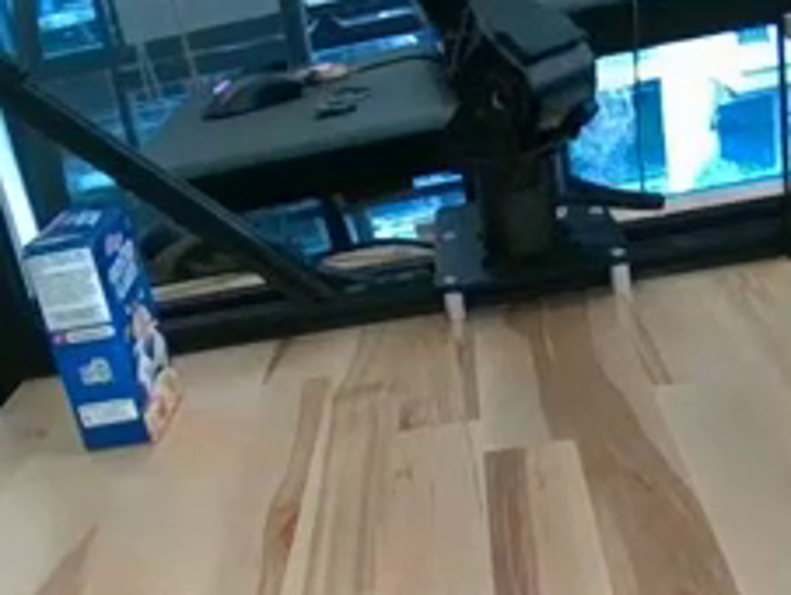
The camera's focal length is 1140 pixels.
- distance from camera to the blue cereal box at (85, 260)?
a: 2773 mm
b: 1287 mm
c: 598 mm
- c
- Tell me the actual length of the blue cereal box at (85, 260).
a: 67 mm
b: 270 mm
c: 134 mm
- c
